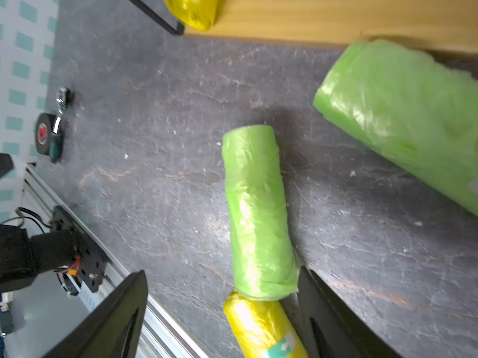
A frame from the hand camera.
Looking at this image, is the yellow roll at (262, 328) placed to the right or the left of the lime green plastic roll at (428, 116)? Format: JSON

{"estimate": "left"}

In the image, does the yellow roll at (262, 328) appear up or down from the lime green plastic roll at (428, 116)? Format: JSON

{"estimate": "down"}

